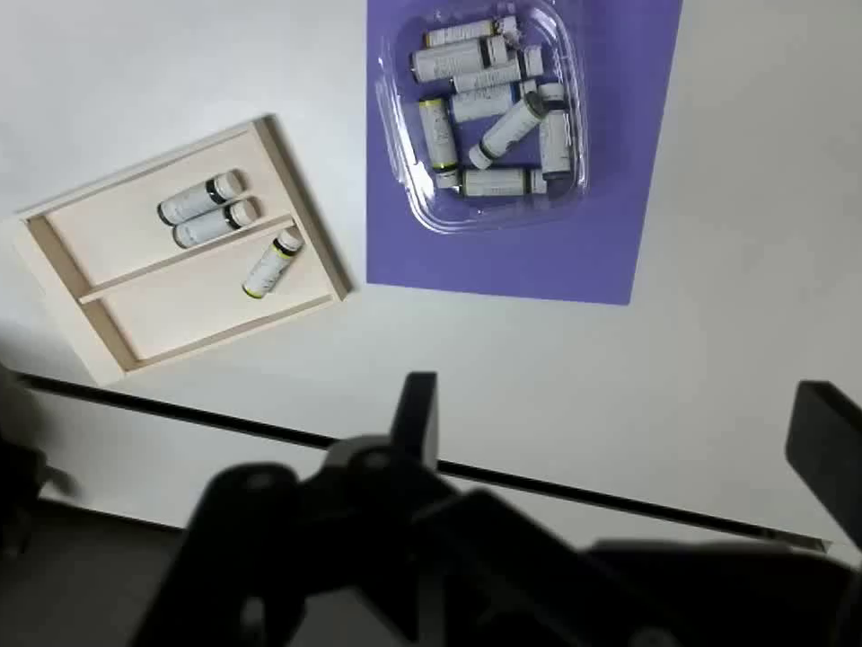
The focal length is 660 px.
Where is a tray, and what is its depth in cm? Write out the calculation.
Position in the image: (177, 311)
Edges: (48, 307), (313, 203)
Size in the image = sqrt((313 - 48)^2 + (307 - 203)^2) = 285 px
Real size ≈ 28.6 cm
Distance from the camera = focal length * real size / size in the image = 660 * 28.6 / 285 = 66.2 cm
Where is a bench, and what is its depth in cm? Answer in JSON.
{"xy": [769, 270], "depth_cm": 62.6}
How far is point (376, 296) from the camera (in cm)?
65.9
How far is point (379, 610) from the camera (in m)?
0.110
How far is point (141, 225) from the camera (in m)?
0.638
